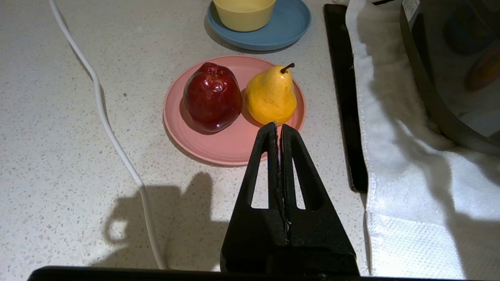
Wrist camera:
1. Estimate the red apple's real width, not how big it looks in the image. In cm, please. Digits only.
6.8
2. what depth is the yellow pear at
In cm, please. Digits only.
31.0
